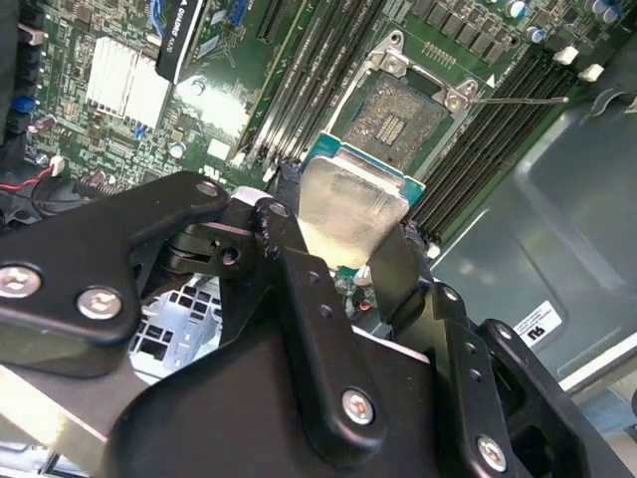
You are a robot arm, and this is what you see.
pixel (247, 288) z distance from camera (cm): 11
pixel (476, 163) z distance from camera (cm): 27
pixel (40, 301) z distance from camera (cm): 6
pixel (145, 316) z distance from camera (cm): 31
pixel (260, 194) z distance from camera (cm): 13
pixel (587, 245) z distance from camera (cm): 20
